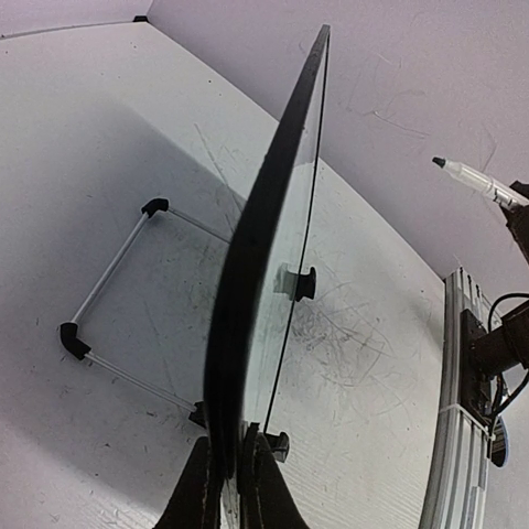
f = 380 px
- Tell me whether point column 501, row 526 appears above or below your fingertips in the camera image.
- In the camera image, point column 501, row 526 is below the fingertips.
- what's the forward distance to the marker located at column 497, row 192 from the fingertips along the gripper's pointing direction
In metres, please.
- Along where the gripper points, the separation between its tips and the marker located at column 497, row 192 is 0.089 m.
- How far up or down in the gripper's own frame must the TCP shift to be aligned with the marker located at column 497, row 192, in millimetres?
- The up/down move of the end effector in its own frame that lines it up with the marker located at column 497, row 192 is 51 mm up.
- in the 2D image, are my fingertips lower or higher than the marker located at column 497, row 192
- The fingertips are lower in the 2D image.
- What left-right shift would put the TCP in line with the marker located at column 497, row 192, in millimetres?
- The arm's lateral step to align the jaws with the marker located at column 497, row 192 is 129 mm to the right.
